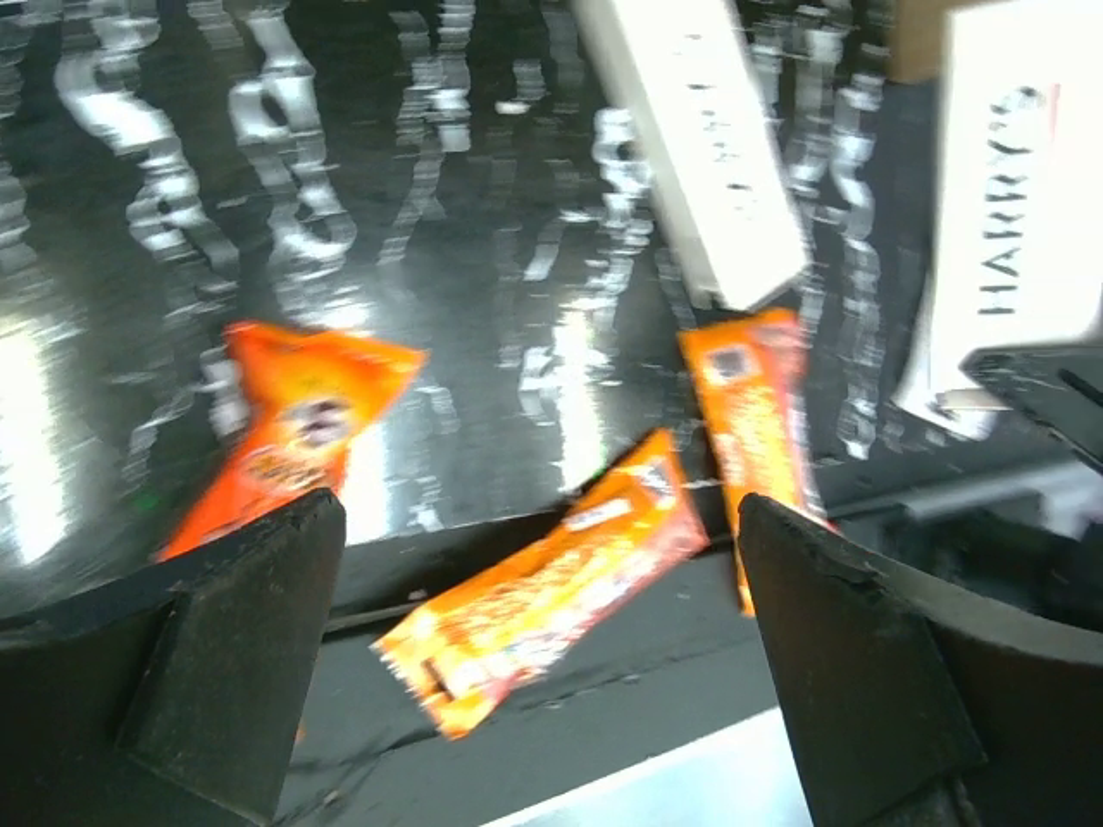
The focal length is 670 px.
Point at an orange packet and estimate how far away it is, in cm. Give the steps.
Pixel: (485, 638)
Endpoints: (413, 693), (682, 481)
Size in pixels = √((682 - 413)² + (693 - 481)²) = 342 px
Actual size ≈ 17.6 cm
Depth = focal length · actual size / size in pixels = 670 · 17.6 / 342 = 34.5 cm
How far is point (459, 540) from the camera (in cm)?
32.9
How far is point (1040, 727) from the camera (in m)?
0.061
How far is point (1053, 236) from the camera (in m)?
0.512
